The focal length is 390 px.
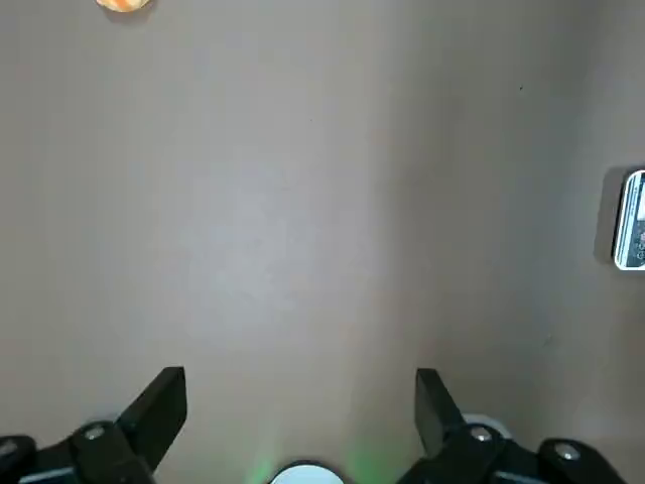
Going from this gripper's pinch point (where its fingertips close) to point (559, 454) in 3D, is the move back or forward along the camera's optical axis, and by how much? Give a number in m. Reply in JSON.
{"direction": "back", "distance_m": 0.068}

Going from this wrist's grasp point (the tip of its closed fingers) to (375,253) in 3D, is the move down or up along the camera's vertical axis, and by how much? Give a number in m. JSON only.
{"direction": "up", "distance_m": 0.041}

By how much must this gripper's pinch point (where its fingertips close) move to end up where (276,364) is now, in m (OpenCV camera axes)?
(-0.071, 0.143, 0.492)

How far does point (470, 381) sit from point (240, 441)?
1.341ft

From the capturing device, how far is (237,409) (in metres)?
0.67

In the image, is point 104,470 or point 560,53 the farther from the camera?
point 560,53

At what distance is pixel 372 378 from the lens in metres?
0.65

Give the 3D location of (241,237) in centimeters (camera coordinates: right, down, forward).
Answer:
(-12.7, -1.6, 60.1)

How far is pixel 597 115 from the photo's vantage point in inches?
21.67

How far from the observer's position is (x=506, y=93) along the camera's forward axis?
547 mm

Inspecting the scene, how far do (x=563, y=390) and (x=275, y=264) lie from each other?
0.52 metres

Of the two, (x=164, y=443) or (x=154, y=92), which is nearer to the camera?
(x=164, y=443)

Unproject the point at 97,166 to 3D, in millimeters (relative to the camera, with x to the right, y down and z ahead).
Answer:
(-340, -121, 582)

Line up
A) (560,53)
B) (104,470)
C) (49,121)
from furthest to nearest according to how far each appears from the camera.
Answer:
(49,121) > (560,53) > (104,470)

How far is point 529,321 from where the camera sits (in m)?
0.62

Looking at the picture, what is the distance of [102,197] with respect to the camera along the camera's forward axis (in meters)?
0.59

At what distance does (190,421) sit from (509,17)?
79.7cm

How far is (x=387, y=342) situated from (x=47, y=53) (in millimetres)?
659

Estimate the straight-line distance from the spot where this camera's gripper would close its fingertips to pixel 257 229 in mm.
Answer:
458

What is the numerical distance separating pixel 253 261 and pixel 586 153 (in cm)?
51.7

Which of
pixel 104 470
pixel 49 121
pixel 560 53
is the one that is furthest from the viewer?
pixel 49 121

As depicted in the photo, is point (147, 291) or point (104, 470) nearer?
point (104, 470)

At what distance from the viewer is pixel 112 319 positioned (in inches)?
25.05

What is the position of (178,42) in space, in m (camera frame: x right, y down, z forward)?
(-0.203, -0.286, 0.541)

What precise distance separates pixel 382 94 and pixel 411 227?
0.646 ft

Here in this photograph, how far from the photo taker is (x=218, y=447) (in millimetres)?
687

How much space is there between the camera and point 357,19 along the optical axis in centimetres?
53.0
